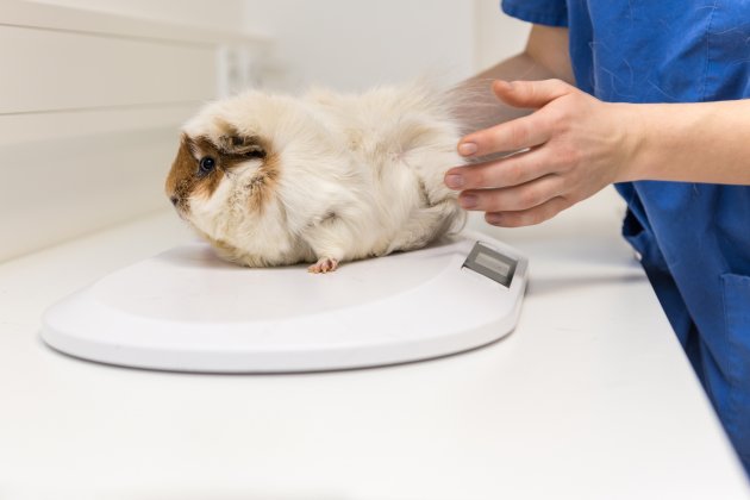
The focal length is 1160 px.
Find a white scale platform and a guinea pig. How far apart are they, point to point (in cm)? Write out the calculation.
White scale platform: at (292, 311), depth ≈ 88.3 cm
Guinea pig: at (318, 175), depth ≈ 99.4 cm
Difference across the image ≈ 11.2 cm
Depth difference = 99.4 - 88.3 = 11.1 cm
Total distance = sqrt(difference across the image^2 + depth difference^2) = sqrt(11.2^2 + 11.1^2) = 15.8 cm
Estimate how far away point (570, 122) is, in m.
0.94
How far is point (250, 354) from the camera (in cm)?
83.0
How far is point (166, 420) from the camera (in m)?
0.77
